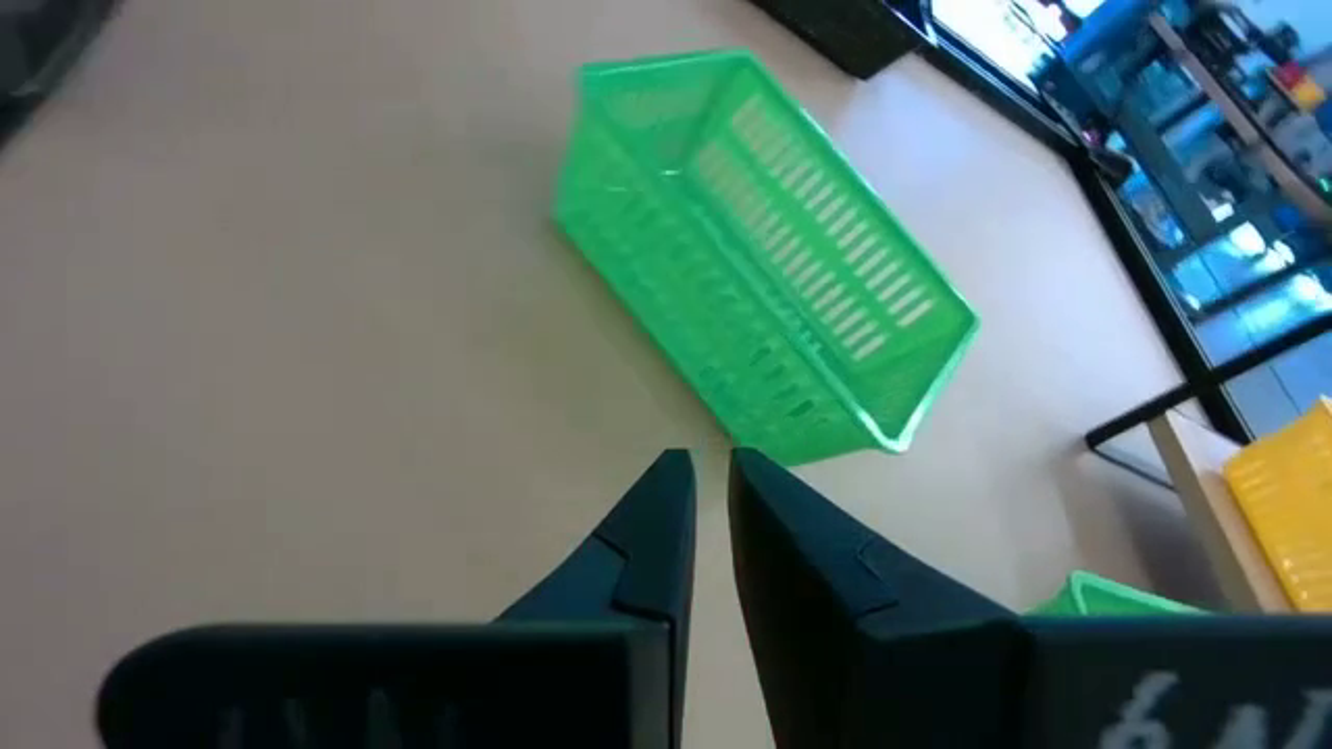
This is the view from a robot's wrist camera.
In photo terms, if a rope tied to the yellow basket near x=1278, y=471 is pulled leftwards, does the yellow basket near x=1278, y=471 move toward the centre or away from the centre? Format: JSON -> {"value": "toward the centre"}
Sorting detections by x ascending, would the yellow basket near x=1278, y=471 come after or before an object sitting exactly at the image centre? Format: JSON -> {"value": "after"}
